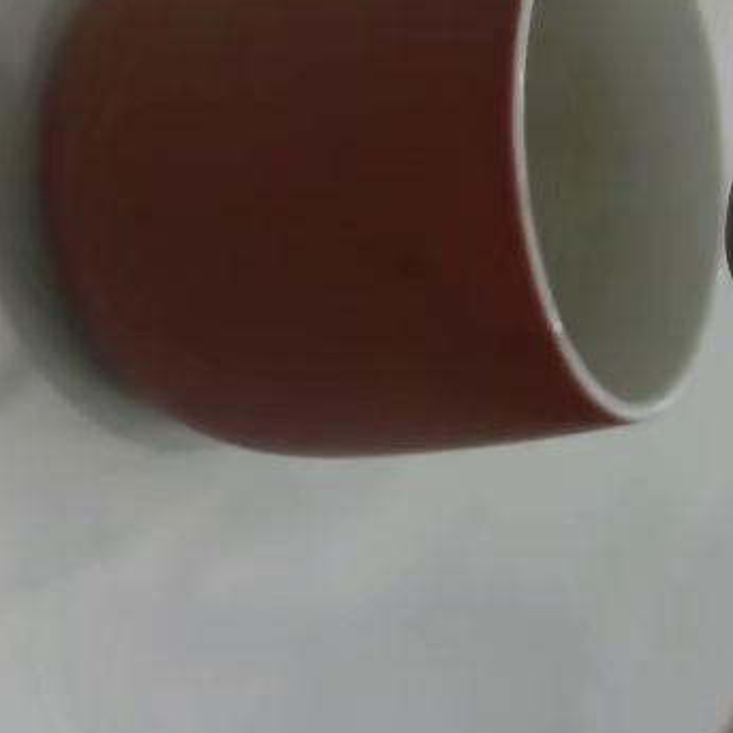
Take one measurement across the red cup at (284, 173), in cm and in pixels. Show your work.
Physical span ≈ 11.1 cm
Edge pixels: (46, 190), (719, 142)
Span in pixels = √((719 − 46)² + (190 − 142)²) = 675 px
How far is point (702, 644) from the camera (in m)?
0.469
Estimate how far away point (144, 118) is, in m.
0.188
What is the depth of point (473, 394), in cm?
18.5
